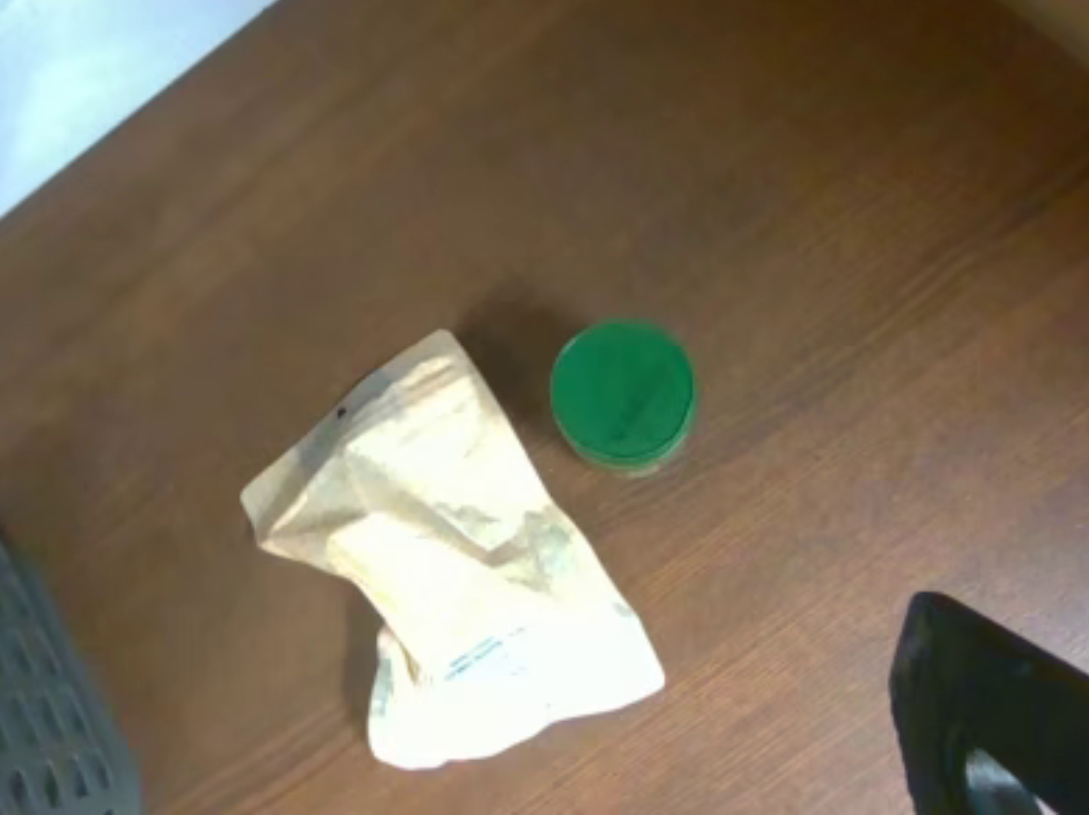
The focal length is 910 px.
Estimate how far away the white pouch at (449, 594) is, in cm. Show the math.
Real size ≈ 19.5 cm
Edge pixels: (337, 412), (535, 733)
Apparent size = sqrt((535 - 337)^2 + (733 - 412)^2) = 377 px
Distance = focal length * real size / apparent size = 910 * 19.5 / 377 = 47.1 cm
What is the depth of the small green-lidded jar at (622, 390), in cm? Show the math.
Real size ≈ 6.8 cm
Edge pixels: (622, 322), (622, 470)
Apparent size = 470 - 322 = 148 px
Distance = focal length * real size / apparent size = 910 * 6.8 / 148 = 41.8 cm
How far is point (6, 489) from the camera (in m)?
0.569
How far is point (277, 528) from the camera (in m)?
0.490
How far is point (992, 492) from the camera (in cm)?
44.3
